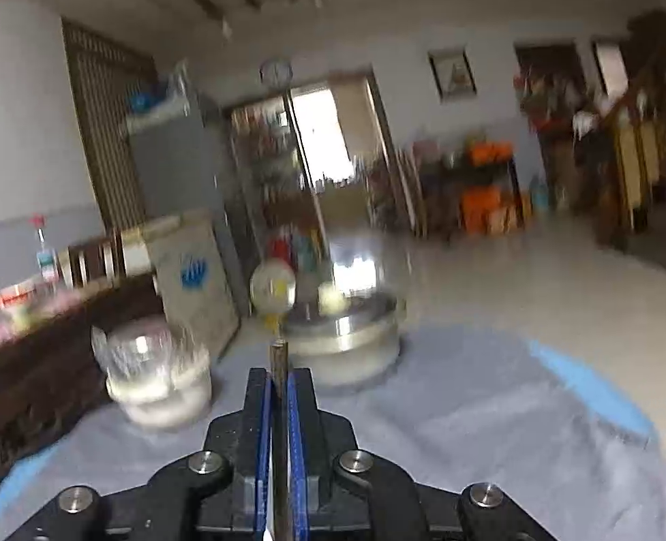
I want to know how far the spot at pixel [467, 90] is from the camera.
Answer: 444.2 cm
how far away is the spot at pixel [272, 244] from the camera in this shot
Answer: 445.3 cm
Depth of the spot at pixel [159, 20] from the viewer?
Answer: 309.7 cm
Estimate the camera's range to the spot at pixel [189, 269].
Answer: 226.0 cm
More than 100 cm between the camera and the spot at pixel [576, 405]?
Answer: nope
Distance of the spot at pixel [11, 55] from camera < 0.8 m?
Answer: nope
